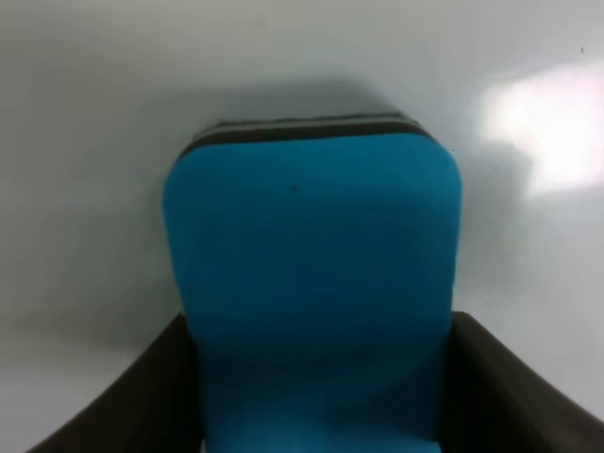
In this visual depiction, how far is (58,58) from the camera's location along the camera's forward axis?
121 mm

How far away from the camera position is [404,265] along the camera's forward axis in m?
0.11

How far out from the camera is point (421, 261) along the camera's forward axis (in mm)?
111

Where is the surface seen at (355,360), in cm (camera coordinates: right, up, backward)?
(1.2, -2.7, -11.9)

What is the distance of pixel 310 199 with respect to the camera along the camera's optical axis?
0.11 m

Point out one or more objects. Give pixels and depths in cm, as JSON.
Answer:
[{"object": "eraser", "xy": [311, 245], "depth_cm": 10.9}]

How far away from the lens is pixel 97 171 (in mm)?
130

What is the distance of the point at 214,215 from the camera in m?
0.11

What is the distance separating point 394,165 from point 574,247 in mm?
62

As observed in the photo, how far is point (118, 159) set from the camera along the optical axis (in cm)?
12.9

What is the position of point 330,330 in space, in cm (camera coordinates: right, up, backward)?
(0.6, -2.1, -11.6)

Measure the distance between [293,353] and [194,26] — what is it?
0.231 feet

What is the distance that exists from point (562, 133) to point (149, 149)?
0.09 m

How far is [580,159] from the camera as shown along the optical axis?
0.13 m

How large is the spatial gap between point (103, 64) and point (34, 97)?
1.7cm
